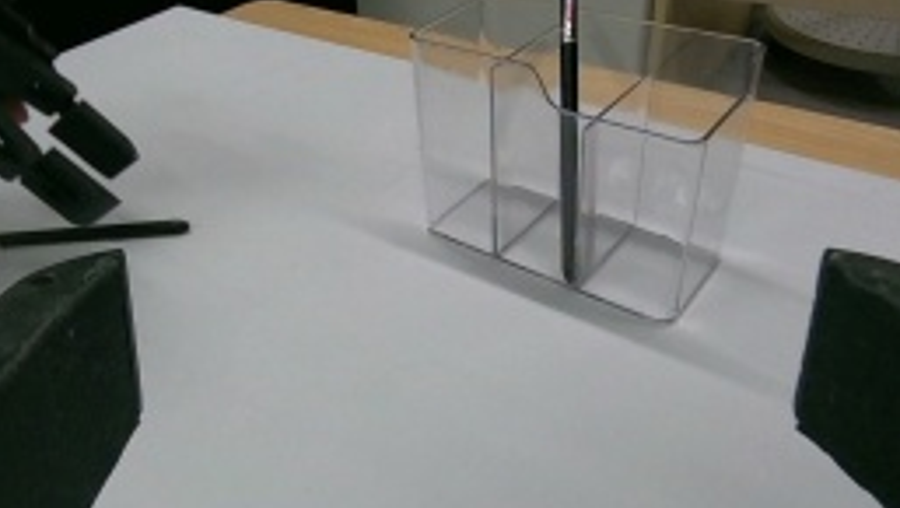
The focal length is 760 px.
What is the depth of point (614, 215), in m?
0.297
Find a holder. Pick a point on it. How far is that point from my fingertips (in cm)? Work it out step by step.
Where the fingertips would meet: pixel (457, 278), depth ~ 11.2 cm
Holder: pixel (670, 78), depth ~ 31.1 cm
Forward = object depth - fingertip depth = 31.1 - 11.2 = 19.9 cm
Right of the fingertips ~ 10.3 cm
Down from the fingertips ~ -7.0 cm
Straight-line distance = sqrt(forward**2 + right**2 + down**2) = sqrt(19.9**2 + 10.3**2 + (-7.0)**2) = 23.5 cm
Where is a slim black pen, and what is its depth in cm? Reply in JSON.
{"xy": [155, 225], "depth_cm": 39.4}
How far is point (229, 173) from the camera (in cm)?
44.3
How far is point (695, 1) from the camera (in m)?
1.583
